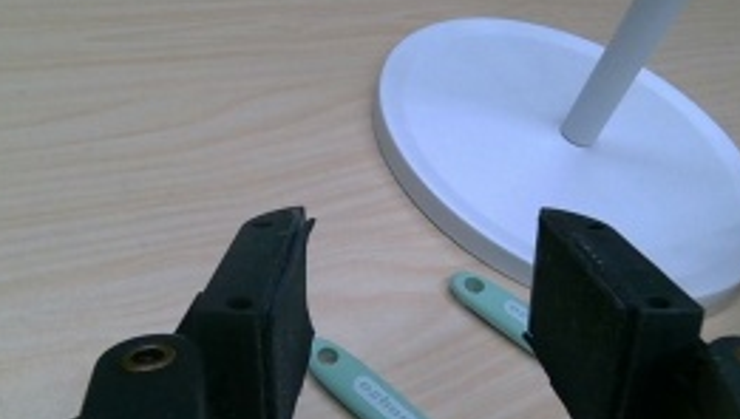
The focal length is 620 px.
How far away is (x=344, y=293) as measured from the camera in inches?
9.04

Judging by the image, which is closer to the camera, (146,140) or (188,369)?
(188,369)

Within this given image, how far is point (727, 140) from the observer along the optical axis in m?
0.350

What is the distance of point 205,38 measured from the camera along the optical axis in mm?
320

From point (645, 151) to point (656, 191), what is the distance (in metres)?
0.030

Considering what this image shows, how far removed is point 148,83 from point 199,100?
2.4 centimetres

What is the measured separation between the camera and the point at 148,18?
12.65 inches

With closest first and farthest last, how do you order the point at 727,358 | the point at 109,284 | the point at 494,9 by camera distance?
the point at 727,358, the point at 109,284, the point at 494,9

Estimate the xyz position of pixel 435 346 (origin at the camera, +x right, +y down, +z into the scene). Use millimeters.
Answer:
(24, 51, 222)

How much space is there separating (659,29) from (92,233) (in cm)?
24.7

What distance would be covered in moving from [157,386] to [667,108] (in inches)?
14.21

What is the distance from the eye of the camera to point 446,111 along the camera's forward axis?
12.01 inches

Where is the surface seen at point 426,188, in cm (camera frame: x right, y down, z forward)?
(2.4, -0.9, 26.3)

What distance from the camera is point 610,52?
285mm

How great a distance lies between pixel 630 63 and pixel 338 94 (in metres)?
0.138

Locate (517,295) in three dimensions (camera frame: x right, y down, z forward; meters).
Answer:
(0.060, 0.035, 0.248)

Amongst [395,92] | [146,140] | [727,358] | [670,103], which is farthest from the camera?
[670,103]

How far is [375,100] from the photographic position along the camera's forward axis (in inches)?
12.04

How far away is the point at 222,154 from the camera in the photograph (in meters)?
0.265

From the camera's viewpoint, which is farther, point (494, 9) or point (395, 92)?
point (494, 9)

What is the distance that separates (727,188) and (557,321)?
27.0 centimetres

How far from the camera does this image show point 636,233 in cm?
27.6

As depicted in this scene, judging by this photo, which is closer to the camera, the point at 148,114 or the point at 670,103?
the point at 148,114
